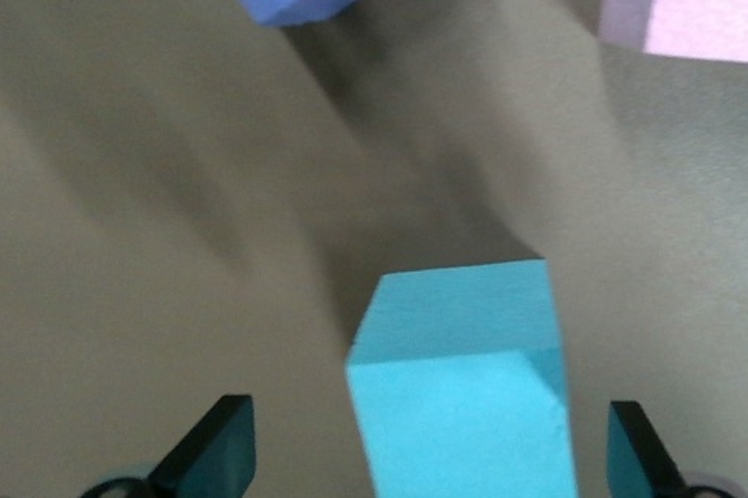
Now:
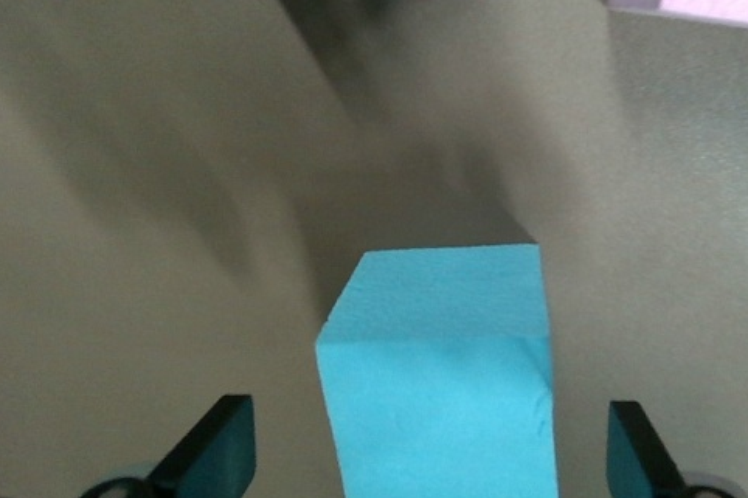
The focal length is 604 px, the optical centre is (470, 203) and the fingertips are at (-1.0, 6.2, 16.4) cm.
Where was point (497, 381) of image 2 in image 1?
[515, 391]
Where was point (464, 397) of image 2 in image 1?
[485, 408]
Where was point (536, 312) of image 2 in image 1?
[547, 325]
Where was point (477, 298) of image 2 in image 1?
[491, 314]
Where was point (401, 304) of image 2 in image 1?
[421, 324]
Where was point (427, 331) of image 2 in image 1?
[447, 348]
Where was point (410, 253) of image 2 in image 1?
[426, 274]
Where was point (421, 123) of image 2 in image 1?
[426, 152]
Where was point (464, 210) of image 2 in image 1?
[472, 229]
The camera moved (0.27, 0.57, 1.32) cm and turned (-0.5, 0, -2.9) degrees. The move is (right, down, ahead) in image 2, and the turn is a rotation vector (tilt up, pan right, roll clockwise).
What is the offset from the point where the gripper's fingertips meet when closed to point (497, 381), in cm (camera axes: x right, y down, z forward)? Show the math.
In image 1: (515, 391)
Lens distortion: small
Corrected for the turn = (515, 391) rotated by (0.5, 0, 2.9) degrees = (505, 387)
Parallax in x = 505 − 497 = 8 px, too small to triangulate
Estimated depth ≈ 14.4 cm
Right of the camera = (x − centre x) × depth ÷ focal length = (497 − 470) × 14.4 ÷ 604 = 0.6 cm
Down from the camera = (y − centre y) × depth ÷ focal length = (381 − 203) × 14.4 ÷ 604 = 4.2 cm
From the fingertips = (right, down, depth) − fingertips = (0.6, 4.2, 14.4) − (-1.0, 6.2, 16.4) = (1.6, -2.0, -2.0) cm
Between the fingers? no
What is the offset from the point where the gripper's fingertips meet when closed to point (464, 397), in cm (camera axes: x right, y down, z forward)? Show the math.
In image 1: (485, 408)
Lens distortion: small
Corrected for the turn = (485, 408) rotated by (0.5, 0, 2.9) degrees = (475, 403)
Parallax in x = 475 − 464 = 11 px
Pixels from centre = 475 − 470 = 5 px
Depth = (focal length × move right − pixels from centre × move ahead) ÷ parallax = (604 × 0.27 − 5 × 1.32) ÷ 11 = (163.08 − 6.6) ÷ 11 = 156.48 ÷ 11 = 14.2 cm
Right of the camera = (x − centre x) × depth ÷ focal length = (464 − 470) × 14.2 ÷ 604 = -0.1 cm
Down from the camera = (y − centre y) × depth ÷ focal length = (397 − 203) × 14.2 ÷ 604 = 4.6 cm
From the fingertips = (right, down, depth) − fingertips = (-0.1, 4.6, 14.2) − (-1.0, 6.2, 16.4) = (0.9, -1.6, -2.2) cm
Between the fingers? no
